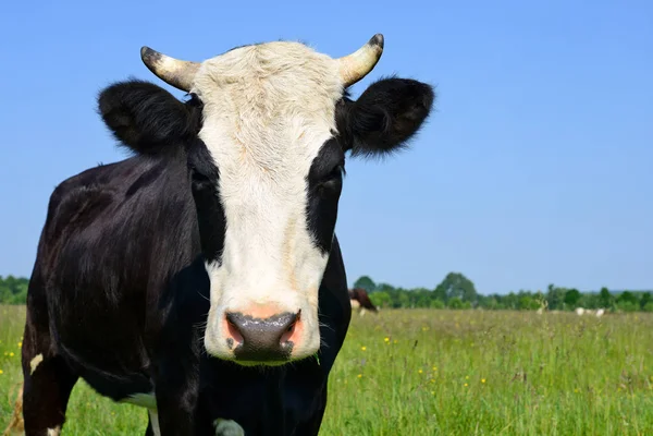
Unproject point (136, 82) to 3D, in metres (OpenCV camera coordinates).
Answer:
(-1.01, -0.72, 4.23)

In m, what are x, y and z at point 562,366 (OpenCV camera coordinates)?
(2.46, 1.55, 8.29)

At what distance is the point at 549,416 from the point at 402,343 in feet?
16.5

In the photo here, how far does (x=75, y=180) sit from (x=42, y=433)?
7.00 feet

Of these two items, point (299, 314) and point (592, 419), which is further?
point (592, 419)

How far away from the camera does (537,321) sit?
499 inches

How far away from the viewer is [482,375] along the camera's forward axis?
317 inches

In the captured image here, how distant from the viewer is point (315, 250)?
11.6ft

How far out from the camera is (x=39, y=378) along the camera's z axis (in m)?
6.48

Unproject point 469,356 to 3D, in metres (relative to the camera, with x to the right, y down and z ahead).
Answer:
(1.65, 1.60, 9.15)

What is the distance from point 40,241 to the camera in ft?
22.8

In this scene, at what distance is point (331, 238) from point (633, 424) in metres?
3.13

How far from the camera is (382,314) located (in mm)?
19906

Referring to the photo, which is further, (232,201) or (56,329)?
(56,329)

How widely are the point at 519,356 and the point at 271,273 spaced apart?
639cm

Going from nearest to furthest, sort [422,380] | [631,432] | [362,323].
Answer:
[631,432] < [422,380] < [362,323]

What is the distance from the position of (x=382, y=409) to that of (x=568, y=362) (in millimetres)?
3273

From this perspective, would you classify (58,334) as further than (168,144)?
Yes

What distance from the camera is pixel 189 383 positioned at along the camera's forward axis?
4.18 metres

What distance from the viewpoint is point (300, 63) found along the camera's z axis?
4059mm

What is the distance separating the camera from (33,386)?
6465 mm

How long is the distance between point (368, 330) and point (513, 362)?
4780 mm

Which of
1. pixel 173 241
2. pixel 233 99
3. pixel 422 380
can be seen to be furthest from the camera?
pixel 422 380
